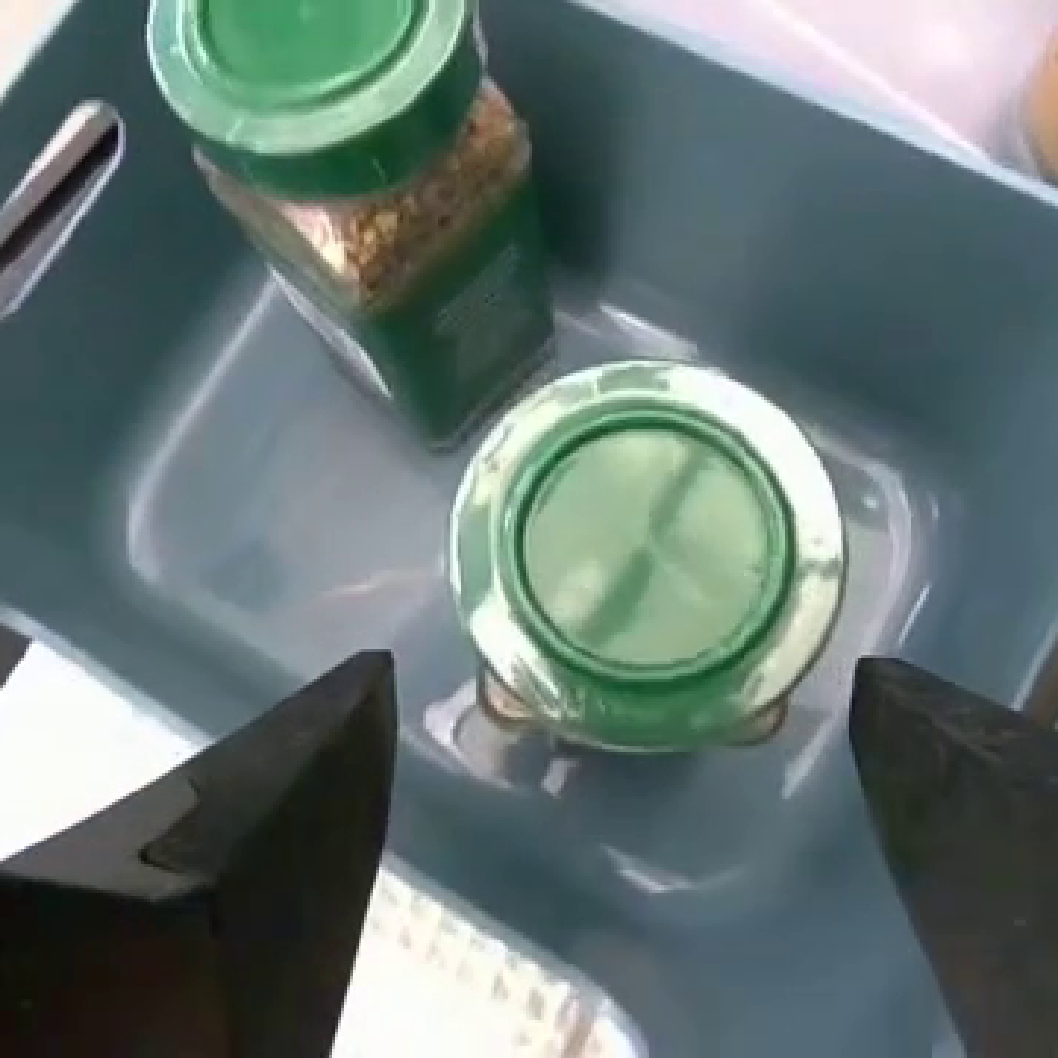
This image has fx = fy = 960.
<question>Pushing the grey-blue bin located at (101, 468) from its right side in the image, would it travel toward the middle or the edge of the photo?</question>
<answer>the edge</answer>
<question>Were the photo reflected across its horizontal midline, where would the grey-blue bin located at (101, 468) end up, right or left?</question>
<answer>left</answer>
